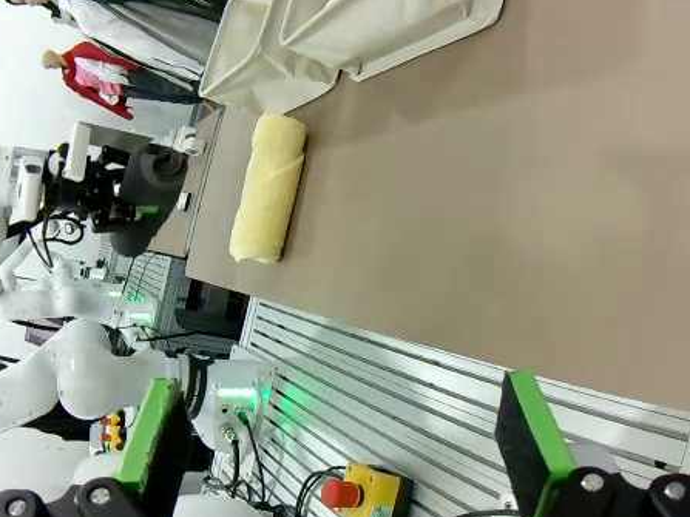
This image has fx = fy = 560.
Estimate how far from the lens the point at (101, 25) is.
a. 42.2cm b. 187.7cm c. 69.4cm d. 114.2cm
b.

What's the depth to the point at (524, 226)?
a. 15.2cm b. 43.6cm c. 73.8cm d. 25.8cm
b.

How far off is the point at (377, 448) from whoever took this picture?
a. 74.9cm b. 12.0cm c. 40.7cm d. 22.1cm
a.

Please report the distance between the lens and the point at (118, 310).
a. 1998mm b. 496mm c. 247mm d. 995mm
a.

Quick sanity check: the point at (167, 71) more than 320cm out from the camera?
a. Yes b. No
b.

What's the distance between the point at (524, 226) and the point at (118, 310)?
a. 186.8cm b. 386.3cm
a.

